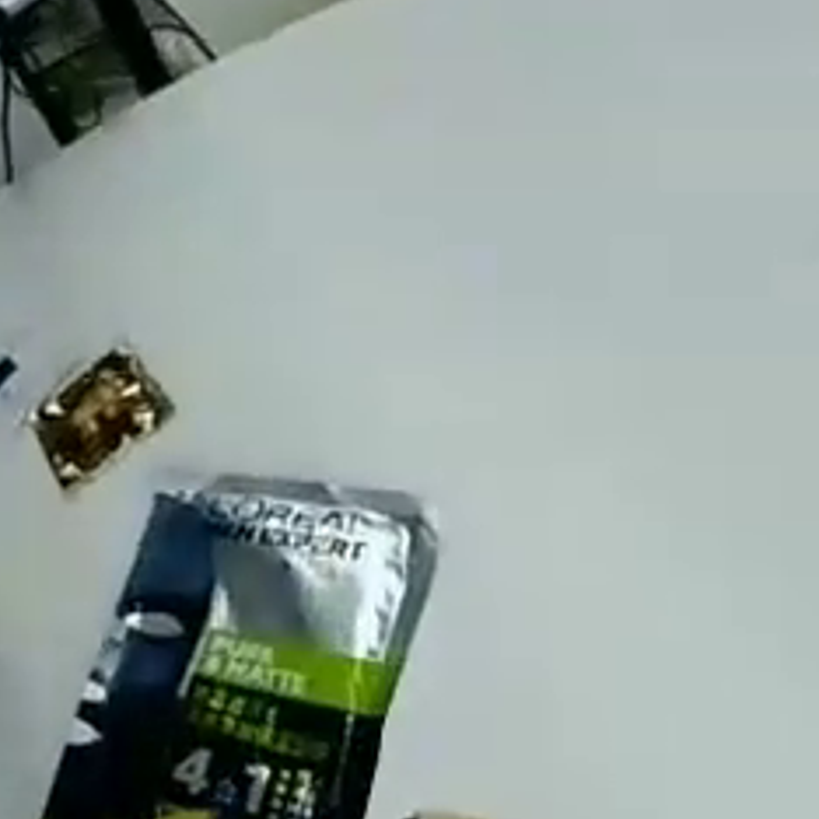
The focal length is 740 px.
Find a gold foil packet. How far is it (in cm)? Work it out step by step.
Position in the image: (106, 404)
Edges: (46, 453), (153, 374)
Span in pixels = sqrt((153 - 46)^2 + (453 - 374)^2) = 133 px
Physical span: about 6.3 cm
Distance from the camera = focal length * physical span / span in pixels = 740 * 6.3 / 133 = 35.1 cm
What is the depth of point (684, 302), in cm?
28.0
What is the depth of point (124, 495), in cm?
30.7
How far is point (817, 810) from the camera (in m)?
0.172
